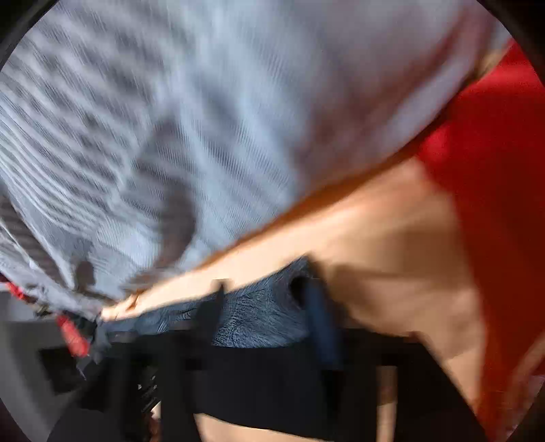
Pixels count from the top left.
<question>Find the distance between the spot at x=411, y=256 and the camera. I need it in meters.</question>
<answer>Around 0.134 m</answer>
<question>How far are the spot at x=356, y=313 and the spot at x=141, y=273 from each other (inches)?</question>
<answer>Around 9.5 in</answer>
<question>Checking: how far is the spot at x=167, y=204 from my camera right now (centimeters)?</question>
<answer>Around 13.7 cm</answer>
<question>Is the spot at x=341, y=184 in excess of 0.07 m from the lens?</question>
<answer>Yes</answer>
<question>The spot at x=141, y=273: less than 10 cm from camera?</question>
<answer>No</answer>
